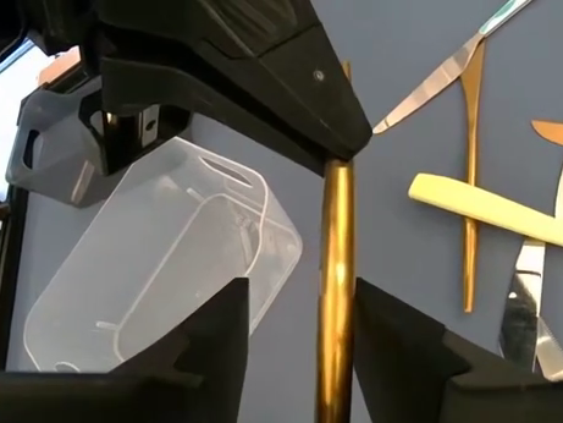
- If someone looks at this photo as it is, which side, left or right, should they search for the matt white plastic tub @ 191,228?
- Left
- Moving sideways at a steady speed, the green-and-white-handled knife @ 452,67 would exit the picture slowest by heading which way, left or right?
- Left
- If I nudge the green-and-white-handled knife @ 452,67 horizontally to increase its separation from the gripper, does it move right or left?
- Right
